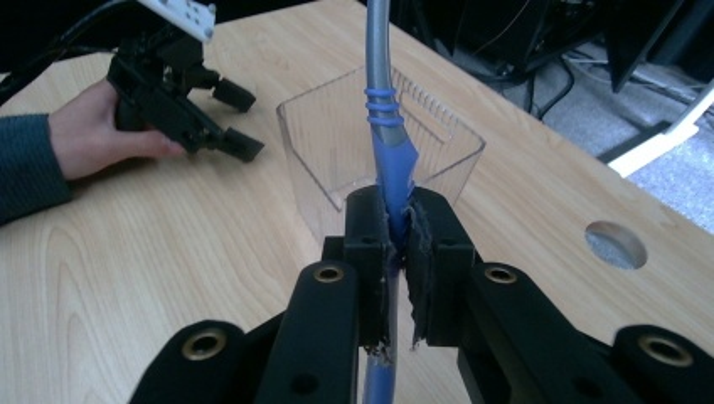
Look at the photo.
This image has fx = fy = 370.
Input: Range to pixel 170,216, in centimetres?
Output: 31.1 centimetres
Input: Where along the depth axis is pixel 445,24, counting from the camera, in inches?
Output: 56.8 inches
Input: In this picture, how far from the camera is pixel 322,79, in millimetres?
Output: 453 millimetres
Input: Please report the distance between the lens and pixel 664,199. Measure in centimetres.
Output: 117.6 centimetres
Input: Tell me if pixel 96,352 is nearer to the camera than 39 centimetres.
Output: Yes
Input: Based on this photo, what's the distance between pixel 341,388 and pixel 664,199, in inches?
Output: 59.5 inches
